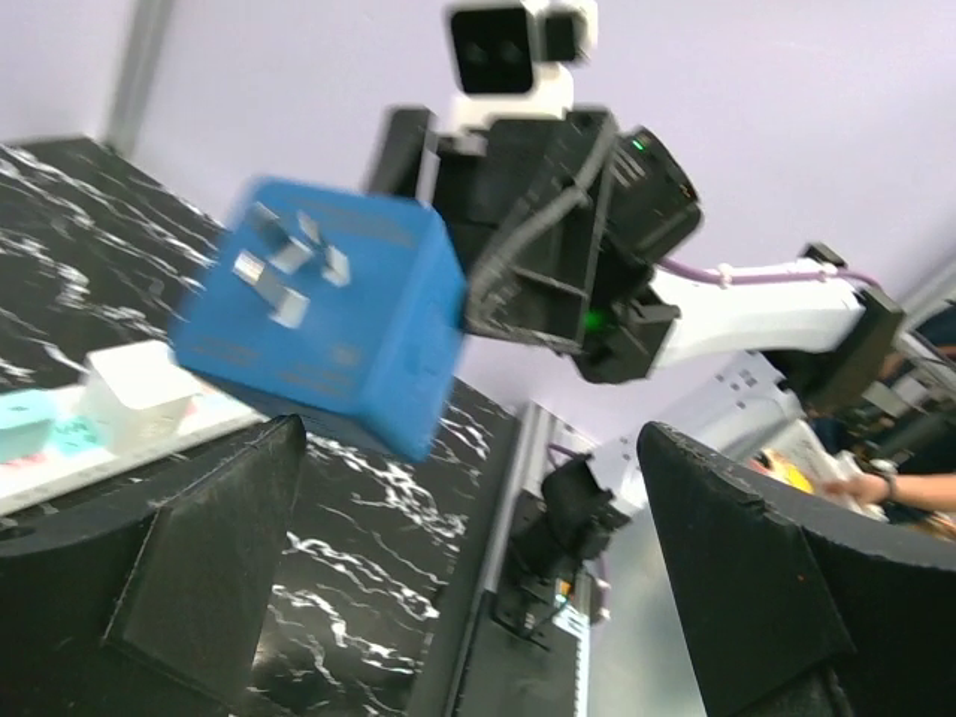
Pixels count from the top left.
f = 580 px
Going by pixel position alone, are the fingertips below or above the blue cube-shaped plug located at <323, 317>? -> below
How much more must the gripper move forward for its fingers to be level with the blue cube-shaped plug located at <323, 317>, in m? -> approx. 0.023 m
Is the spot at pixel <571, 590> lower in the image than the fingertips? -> yes
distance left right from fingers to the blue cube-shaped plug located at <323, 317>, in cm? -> left: 3.8 cm
